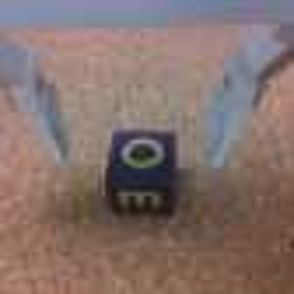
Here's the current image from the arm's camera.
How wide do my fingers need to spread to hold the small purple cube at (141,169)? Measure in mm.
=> 34
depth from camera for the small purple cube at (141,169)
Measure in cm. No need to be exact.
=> 19
